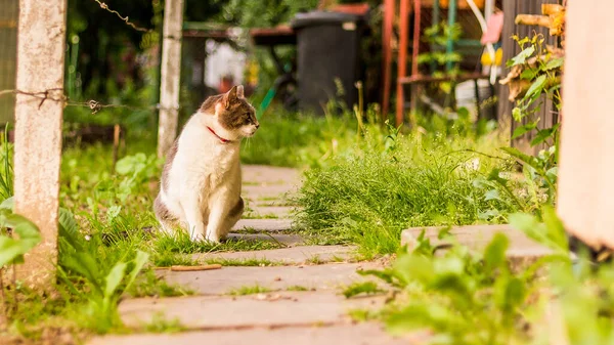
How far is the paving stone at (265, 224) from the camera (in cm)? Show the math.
Edges: (235, 225), (292, 225)
Physical size ~ 29.4 cm
Size in the image = 292 - 235 = 57 px
Focal length ~ 1670 px
Depth = focal length * physical size / size in the image = 1670 * 29.4 / 57 = 861.4 cm
